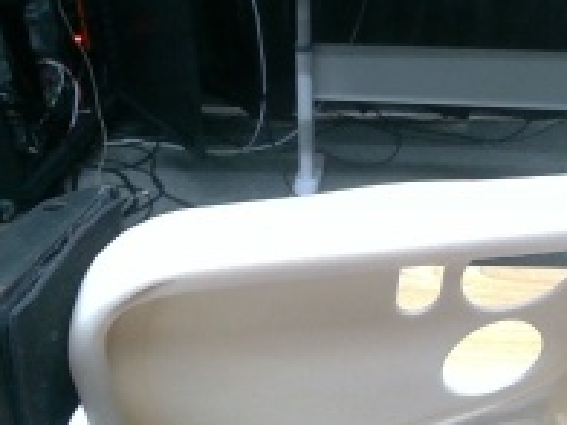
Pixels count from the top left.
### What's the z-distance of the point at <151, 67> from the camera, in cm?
Depth: 175.1 cm.

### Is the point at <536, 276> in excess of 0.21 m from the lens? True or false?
true

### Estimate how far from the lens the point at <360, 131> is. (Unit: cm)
Roughly 200.2 cm from the viewpoint.

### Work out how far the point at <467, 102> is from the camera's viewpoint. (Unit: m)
About 1.604 m.

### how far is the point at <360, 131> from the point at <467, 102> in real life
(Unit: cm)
Just about 46.2 cm.

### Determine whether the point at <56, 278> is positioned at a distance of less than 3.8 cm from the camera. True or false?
false

